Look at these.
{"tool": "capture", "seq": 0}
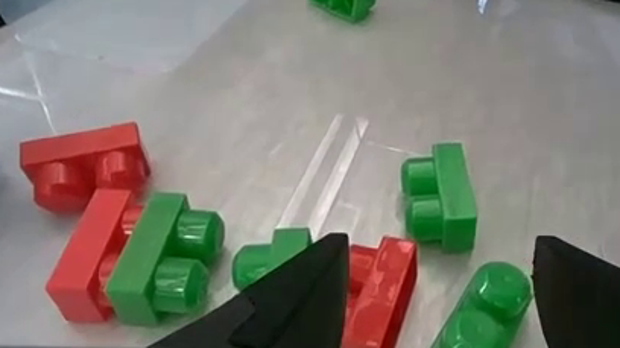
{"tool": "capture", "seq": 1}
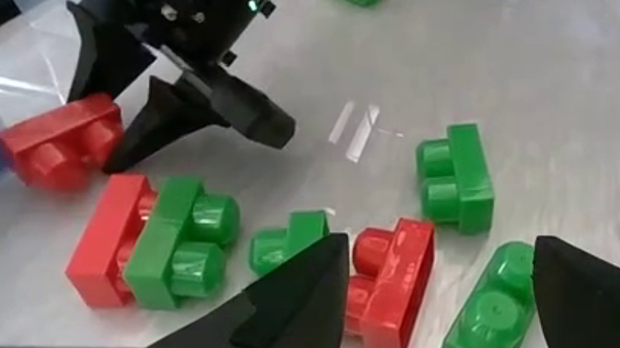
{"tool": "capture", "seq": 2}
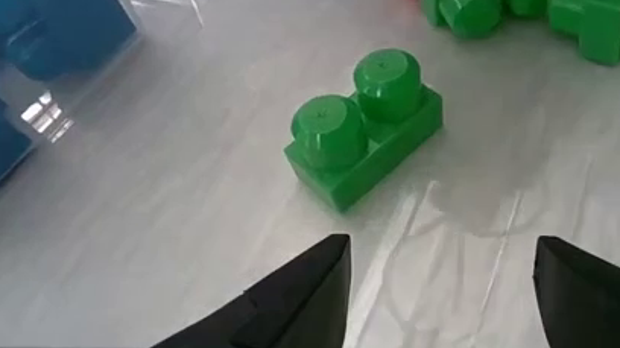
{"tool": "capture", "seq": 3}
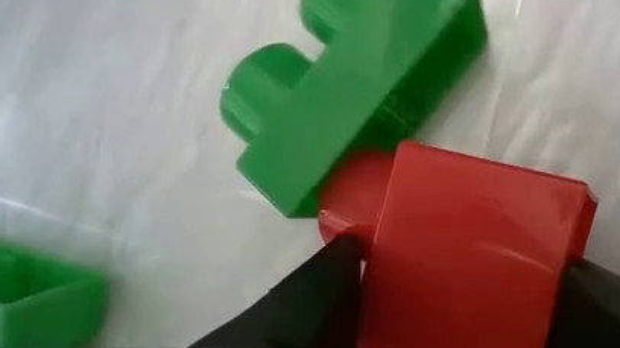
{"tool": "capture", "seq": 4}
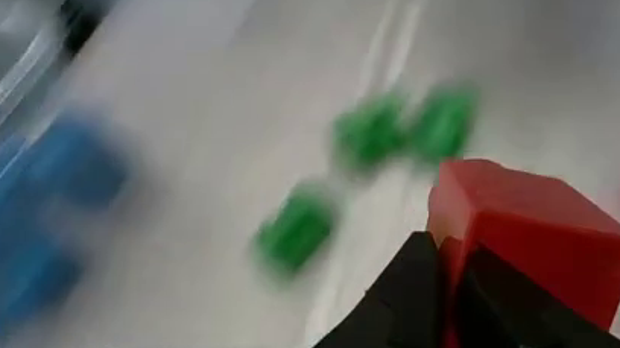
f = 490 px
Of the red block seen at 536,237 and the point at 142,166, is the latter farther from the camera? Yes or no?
Yes.
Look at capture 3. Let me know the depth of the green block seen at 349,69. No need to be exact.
About 0.11 m.
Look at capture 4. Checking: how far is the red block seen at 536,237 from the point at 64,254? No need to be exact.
About 0.39 m.
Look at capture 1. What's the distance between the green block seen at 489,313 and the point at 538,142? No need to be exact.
About 0.17 m.
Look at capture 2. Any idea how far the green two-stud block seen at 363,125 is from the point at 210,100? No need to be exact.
About 0.10 m.
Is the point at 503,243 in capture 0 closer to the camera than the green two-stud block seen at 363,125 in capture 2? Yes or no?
No.
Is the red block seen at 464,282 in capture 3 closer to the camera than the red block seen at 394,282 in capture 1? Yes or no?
Yes.
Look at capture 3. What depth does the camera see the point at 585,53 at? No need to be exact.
About 0.11 m.
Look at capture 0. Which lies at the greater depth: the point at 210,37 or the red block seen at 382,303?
The point at 210,37.
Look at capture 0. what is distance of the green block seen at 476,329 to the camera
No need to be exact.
About 0.21 m.
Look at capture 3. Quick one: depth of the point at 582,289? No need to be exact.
About 0.07 m.
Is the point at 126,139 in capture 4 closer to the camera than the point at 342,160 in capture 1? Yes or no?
No.
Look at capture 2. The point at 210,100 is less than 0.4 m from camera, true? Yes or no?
Yes.
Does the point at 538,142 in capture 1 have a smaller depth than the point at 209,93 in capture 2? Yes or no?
No.
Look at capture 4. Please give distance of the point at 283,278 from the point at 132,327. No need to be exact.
About 0.11 m.
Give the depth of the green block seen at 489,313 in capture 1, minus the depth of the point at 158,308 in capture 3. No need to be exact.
0.05 m.
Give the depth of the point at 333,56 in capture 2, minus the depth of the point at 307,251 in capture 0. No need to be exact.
0.16 m.
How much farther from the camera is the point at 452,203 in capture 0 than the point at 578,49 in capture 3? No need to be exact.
0.16 m.
